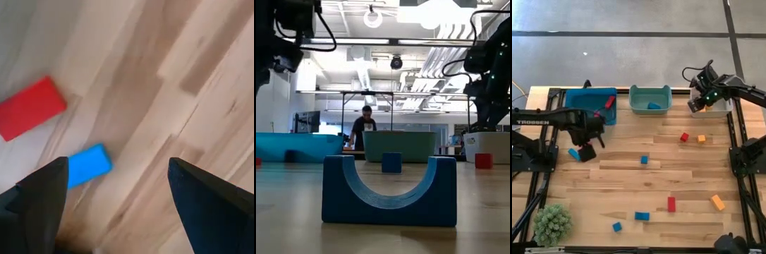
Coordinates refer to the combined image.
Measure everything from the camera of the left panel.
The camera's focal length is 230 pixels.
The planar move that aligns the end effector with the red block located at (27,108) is 72 mm to the left and 7 mm up.
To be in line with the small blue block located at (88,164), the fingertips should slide 23 mm to the left.
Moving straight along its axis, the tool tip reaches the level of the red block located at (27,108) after 85 mm.
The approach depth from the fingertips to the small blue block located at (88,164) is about 90 mm.
